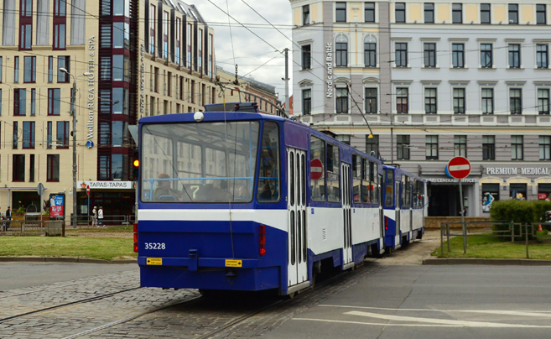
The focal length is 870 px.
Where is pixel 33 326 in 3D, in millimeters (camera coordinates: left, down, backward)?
(3134, 2047, -11231)

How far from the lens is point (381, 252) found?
86.3ft

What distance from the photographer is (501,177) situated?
62878 millimetres

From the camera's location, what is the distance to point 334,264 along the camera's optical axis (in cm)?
1757

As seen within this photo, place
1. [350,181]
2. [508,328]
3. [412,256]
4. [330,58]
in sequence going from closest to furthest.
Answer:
[508,328]
[350,181]
[412,256]
[330,58]

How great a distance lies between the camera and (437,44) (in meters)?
63.5

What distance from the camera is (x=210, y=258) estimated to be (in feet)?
41.8

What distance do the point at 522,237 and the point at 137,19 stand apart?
47774 millimetres

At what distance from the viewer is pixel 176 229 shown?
1286 centimetres

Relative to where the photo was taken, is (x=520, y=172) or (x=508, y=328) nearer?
(x=508, y=328)

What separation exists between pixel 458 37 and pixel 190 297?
51.9m

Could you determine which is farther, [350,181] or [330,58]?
[330,58]

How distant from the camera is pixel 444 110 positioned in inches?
2496

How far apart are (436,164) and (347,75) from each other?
873 cm

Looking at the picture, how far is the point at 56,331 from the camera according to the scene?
35.5 ft

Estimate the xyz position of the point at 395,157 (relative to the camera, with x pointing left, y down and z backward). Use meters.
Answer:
(-8.25, -0.88, -61.89)

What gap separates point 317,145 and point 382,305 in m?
2.97

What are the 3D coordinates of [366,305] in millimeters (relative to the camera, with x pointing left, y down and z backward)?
(-1468, 2196, -14639)

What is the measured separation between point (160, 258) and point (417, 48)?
173 feet

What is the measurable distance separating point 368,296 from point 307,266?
1765mm

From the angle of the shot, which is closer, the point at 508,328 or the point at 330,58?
the point at 508,328

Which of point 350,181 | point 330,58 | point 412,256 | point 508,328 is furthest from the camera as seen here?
point 330,58

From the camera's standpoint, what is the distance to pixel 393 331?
11.6 metres
